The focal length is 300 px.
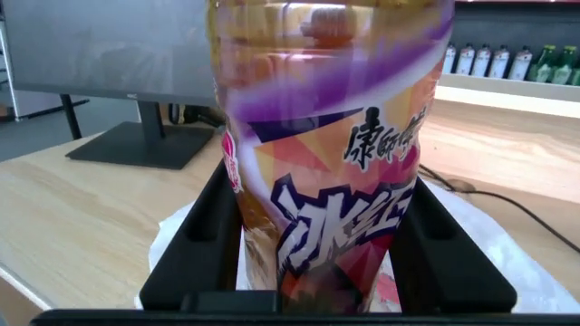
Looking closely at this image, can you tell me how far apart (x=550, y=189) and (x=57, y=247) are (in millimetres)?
724

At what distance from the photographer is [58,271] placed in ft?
1.06

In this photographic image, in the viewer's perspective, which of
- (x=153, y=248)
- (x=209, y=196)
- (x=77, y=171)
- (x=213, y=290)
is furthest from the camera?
(x=77, y=171)

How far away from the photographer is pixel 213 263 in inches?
2.86

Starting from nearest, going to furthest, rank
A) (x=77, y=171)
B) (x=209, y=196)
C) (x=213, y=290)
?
1. (x=213, y=290)
2. (x=209, y=196)
3. (x=77, y=171)

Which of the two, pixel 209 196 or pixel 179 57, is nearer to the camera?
pixel 209 196

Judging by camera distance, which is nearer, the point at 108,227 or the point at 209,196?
the point at 209,196

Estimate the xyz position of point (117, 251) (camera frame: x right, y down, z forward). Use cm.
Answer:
(-20.5, 10.7, 35.0)

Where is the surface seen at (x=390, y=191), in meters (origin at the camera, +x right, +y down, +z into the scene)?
(0.027, 0.008, 0.078)

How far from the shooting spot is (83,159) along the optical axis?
1.764 ft

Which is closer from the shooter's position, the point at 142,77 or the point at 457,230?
the point at 457,230

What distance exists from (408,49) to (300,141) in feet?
0.10

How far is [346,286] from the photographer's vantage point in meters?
0.09

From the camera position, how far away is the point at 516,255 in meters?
0.23

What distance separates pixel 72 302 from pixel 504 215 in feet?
1.83

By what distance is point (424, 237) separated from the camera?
79 millimetres

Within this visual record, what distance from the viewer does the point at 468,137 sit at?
50.3 centimetres

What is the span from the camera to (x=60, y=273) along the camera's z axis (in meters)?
0.32

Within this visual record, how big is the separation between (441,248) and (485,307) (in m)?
0.02

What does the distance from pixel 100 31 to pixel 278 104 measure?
0.61 meters

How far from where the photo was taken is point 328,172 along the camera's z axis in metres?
0.07

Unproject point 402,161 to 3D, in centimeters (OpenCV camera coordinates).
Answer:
(2.9, 0.0, 7.6)

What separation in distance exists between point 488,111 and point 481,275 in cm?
50.4
